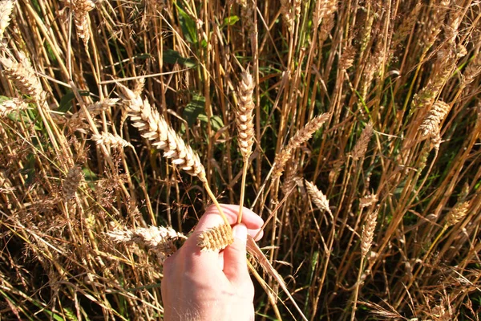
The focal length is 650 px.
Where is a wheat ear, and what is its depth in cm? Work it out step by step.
Pixel: (245, 128)
Edge pixels: (239, 221), (247, 72)
Span in pixels = √((247 − 239)² + (221 − 72)²) = 149 px
True span ≈ 8.0 cm
Depth = focal length × true span / span in pixels = 650 × 8.0 / 149 = 34.9 cm
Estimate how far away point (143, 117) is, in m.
0.316
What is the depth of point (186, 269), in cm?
39.2
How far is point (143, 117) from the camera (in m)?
0.316
